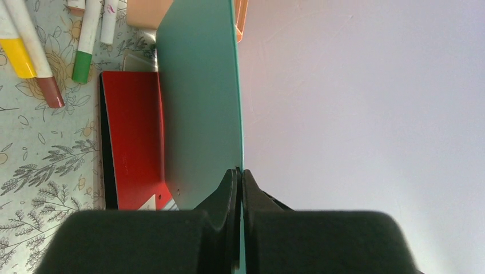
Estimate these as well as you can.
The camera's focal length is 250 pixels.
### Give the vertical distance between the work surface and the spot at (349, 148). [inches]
16.1 inches

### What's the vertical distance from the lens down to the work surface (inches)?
8.0 inches

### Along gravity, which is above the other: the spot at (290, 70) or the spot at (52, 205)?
the spot at (290, 70)

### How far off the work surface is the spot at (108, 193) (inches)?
0.9 inches

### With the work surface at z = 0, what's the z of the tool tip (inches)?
7.5 inches

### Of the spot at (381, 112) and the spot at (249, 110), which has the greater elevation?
the spot at (381, 112)

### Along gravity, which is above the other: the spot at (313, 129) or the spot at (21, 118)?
the spot at (313, 129)

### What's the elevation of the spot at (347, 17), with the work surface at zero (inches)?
12.7 inches

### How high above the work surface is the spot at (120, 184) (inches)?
1.3 inches

